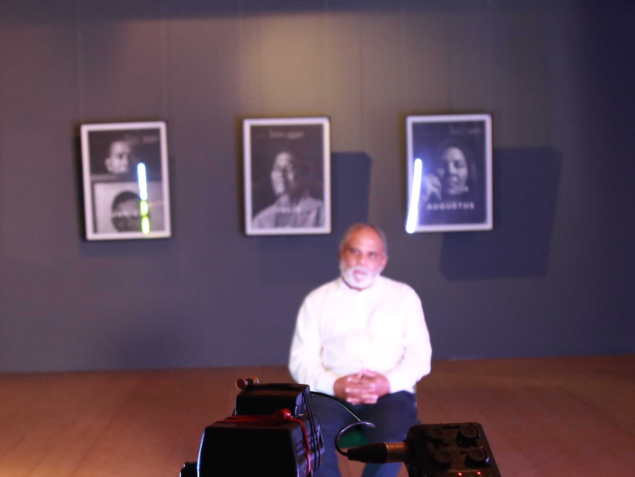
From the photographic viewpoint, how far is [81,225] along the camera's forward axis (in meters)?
9.37

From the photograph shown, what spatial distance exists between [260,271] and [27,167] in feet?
7.07

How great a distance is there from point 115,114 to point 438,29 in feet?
9.21

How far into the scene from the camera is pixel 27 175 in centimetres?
937

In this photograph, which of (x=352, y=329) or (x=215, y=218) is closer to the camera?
(x=352, y=329)

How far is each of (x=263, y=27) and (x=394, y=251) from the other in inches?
85.8

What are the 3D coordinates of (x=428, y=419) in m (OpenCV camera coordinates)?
(0.67, 1.10, 6.81)

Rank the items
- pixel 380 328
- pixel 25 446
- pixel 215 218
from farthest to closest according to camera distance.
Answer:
pixel 215 218
pixel 25 446
pixel 380 328

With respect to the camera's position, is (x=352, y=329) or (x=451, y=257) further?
(x=451, y=257)

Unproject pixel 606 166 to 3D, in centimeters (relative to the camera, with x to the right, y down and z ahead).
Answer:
(243, -59, 969)

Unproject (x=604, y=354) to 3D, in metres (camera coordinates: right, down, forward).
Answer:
(2.43, 1.00, 9.68)

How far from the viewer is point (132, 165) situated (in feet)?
30.6

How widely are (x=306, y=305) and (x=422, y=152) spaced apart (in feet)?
15.9

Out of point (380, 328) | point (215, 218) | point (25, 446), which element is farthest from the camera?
point (215, 218)

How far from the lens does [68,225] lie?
941 centimetres

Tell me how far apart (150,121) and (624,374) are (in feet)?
14.1

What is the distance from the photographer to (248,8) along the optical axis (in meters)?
9.47

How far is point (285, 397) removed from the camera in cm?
161

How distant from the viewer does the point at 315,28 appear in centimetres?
951

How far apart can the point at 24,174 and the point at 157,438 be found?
3608 mm

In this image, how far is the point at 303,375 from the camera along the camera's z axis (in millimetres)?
4676

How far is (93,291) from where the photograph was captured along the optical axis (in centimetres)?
941

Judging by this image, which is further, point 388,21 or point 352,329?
point 388,21
